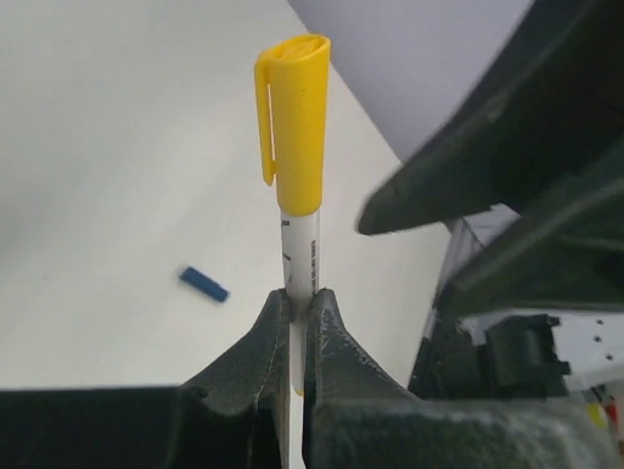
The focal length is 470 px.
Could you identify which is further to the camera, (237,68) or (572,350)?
(237,68)

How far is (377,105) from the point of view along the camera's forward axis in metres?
0.70

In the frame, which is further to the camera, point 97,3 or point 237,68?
point 237,68

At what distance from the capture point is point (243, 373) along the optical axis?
0.09 metres

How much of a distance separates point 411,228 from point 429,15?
21.52 inches

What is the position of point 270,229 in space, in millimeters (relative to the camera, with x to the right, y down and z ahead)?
(-39, -5, 454)

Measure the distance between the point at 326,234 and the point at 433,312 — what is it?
201 mm

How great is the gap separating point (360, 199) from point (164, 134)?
0.26m

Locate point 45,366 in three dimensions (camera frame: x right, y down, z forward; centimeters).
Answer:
(-15.5, 7.6, 28.2)

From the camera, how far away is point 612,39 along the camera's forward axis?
0.474 ft

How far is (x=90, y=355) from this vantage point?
0.990 ft

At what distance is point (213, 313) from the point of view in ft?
1.24

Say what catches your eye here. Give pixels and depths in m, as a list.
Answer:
- yellow cap [298, 118]: 0.095 m

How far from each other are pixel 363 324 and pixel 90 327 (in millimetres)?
280

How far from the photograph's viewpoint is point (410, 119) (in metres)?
0.70

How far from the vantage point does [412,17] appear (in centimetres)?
61.3

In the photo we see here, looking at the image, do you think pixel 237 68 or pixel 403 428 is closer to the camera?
pixel 403 428

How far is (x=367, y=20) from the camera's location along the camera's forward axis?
636mm
